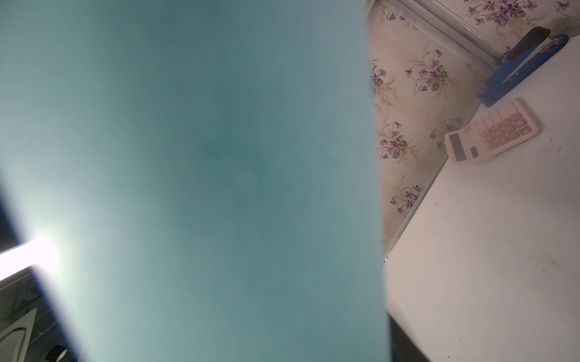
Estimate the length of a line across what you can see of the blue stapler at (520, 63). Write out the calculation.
Actual size ≈ 6.5 cm
Opposite edges: (510, 51), (529, 74)
Size in pixels = √((529 - 510)² + (74 - 51)²) = 30 px
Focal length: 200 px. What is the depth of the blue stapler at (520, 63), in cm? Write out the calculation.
Distance = focal length × actual size / size in pixels = 200 × 6.5 / 30 = 43.3 cm
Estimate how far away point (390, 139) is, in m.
0.647
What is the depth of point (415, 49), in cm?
59.9
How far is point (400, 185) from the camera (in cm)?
67.2
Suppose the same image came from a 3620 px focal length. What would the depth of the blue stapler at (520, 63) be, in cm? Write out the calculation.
Distance = focal length × actual size / size in pixels = 3620 × 6.5 / 30 = 784.3 cm
